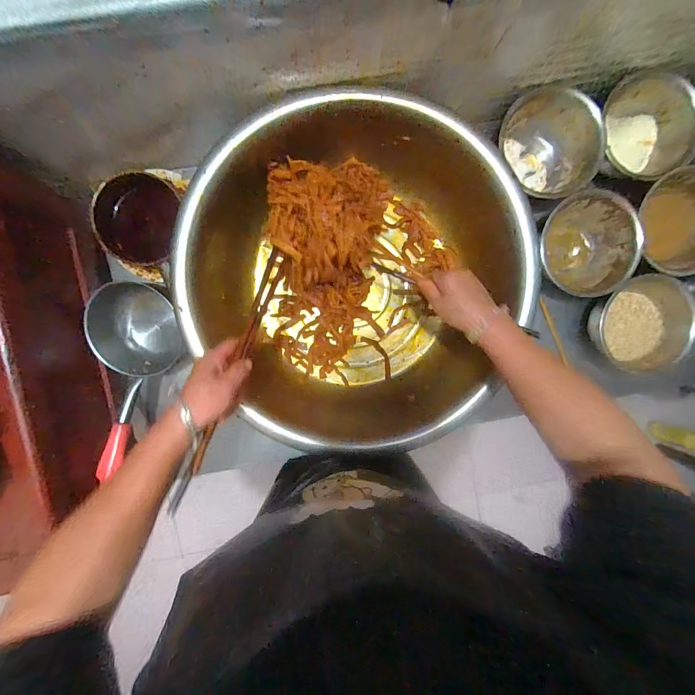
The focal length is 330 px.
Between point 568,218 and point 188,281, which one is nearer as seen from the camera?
point 188,281

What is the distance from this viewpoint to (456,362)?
657 mm

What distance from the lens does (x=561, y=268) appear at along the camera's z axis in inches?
26.74

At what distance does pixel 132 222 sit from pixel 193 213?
0.21 m

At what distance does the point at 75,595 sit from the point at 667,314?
3.291 ft

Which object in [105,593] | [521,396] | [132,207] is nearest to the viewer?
[105,593]

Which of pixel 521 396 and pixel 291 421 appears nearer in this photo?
pixel 521 396

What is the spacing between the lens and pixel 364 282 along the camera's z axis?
63.4 cm

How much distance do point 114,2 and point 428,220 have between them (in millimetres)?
506

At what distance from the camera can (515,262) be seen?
1.743 ft

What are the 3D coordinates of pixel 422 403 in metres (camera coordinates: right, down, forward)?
(0.152, 0.113, 0.667)

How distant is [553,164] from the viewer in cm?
64.6

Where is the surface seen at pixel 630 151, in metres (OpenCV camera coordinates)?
(0.603, -0.418, 0.704)

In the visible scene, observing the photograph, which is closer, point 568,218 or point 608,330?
point 568,218

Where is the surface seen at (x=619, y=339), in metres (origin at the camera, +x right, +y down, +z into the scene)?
(0.583, -0.017, 0.706)

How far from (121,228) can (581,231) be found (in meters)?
0.87

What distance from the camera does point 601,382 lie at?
69.5 centimetres

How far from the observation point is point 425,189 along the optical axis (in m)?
0.61

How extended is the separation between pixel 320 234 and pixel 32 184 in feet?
1.43

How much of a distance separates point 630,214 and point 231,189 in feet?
2.32

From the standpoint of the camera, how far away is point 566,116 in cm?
61.3

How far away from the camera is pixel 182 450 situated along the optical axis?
34.8 centimetres

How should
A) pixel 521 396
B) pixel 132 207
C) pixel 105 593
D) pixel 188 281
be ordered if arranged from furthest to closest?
1. pixel 132 207
2. pixel 188 281
3. pixel 521 396
4. pixel 105 593
